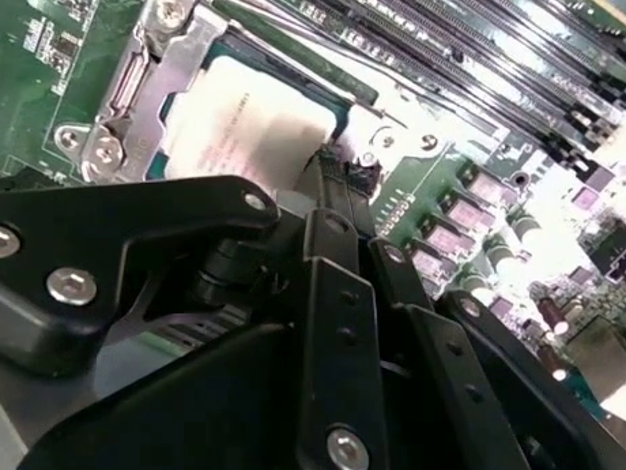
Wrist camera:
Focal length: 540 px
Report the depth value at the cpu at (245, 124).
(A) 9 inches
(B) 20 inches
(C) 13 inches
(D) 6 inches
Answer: (D) 6 inches
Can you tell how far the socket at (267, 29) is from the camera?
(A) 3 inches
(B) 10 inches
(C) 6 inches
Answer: (C) 6 inches
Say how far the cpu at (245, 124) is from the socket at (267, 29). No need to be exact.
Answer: 1 inch
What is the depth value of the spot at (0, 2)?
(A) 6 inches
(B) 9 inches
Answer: (A) 6 inches
